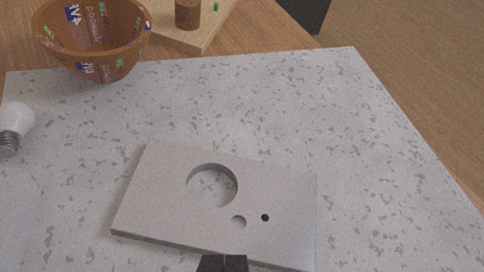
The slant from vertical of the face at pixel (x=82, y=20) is 24 degrees.
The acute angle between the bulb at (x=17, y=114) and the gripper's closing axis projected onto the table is 81 degrees.
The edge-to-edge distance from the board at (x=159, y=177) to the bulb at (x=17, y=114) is 0.077m.
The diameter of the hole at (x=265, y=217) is 0.006m.
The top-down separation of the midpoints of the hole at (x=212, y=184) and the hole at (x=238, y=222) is 0.032m.
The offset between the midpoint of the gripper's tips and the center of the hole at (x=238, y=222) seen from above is 0.043m.
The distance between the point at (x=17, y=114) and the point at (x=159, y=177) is 0.106m.
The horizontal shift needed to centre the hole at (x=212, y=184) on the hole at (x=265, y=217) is 0.042m.
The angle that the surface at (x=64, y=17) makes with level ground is 70 degrees.
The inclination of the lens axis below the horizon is 51 degrees.
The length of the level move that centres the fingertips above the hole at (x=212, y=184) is 0.067m.
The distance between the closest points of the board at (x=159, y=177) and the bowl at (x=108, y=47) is 0.061m.
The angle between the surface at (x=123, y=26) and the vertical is 25 degrees.
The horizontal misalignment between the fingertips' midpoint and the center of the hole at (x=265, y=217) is 0.054m.
